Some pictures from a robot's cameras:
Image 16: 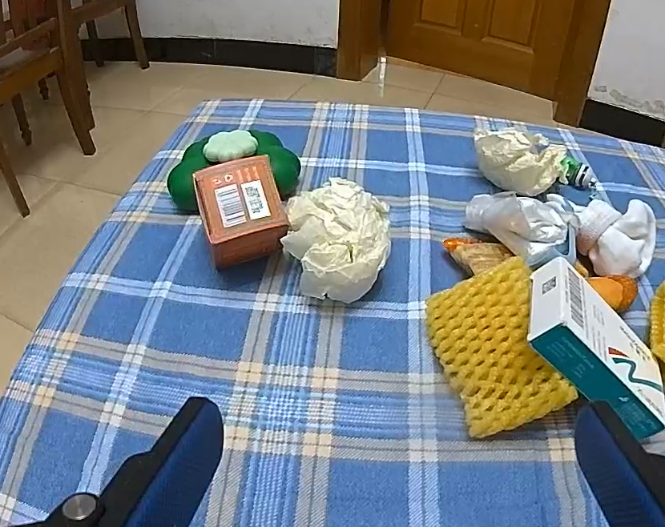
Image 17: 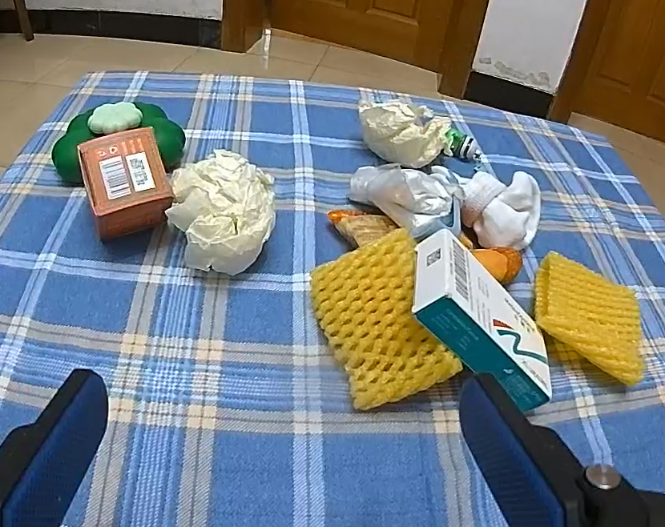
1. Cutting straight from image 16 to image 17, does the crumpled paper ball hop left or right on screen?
left
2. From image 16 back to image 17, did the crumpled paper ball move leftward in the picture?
yes
